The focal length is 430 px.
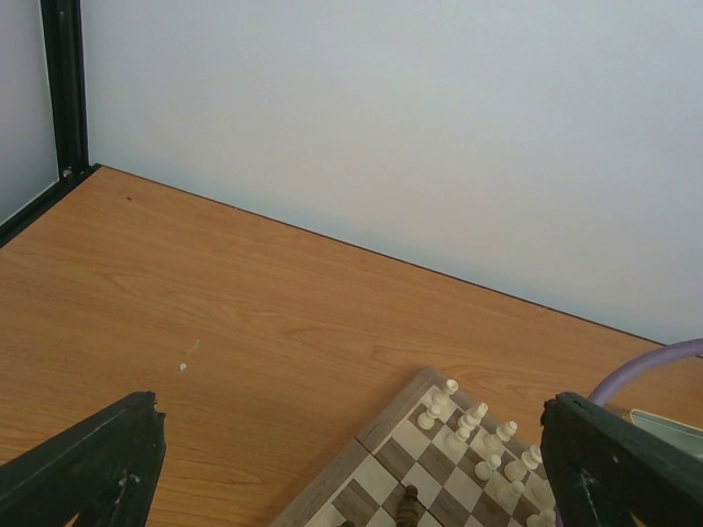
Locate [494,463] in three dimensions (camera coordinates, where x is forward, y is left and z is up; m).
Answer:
(0.404, -0.139, -0.189)

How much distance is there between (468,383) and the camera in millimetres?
524

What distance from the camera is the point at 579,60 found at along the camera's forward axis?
50.2cm

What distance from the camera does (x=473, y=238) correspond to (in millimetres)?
671

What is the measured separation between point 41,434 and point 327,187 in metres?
0.443

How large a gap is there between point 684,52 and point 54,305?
73.6cm

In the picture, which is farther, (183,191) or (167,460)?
(183,191)

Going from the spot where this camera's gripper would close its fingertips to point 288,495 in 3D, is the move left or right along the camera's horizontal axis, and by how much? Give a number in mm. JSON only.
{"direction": "left", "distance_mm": 51}

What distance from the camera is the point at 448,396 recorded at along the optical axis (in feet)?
1.476

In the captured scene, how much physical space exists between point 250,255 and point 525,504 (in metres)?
0.415

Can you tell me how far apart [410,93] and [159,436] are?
0.529m

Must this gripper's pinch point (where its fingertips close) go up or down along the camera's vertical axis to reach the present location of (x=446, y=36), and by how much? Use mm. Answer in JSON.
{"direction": "up", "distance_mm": 301}

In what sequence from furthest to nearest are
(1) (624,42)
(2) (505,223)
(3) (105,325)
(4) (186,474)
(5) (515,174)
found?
(2) (505,223)
(5) (515,174)
(1) (624,42)
(3) (105,325)
(4) (186,474)

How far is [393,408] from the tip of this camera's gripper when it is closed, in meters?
0.355

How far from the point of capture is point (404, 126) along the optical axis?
0.569 metres

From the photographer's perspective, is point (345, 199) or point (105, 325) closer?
point (105, 325)

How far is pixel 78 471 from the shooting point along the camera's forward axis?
66 millimetres

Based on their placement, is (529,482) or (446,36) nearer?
(529,482)

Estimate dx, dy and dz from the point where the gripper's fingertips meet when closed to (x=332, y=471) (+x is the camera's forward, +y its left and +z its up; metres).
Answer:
(0.264, 0.015, -0.139)

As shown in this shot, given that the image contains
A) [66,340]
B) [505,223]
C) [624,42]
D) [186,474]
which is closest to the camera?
[186,474]

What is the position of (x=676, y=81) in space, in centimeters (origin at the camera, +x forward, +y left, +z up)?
(50.9, -39.3, 21.9)

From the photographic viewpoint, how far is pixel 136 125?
596mm

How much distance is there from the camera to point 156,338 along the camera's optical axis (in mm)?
427

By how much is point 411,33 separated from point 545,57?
16.1 cm

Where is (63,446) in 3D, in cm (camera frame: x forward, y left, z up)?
(6.7, 4.5, -2.8)

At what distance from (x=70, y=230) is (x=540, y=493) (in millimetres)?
578

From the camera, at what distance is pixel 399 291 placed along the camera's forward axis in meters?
0.617
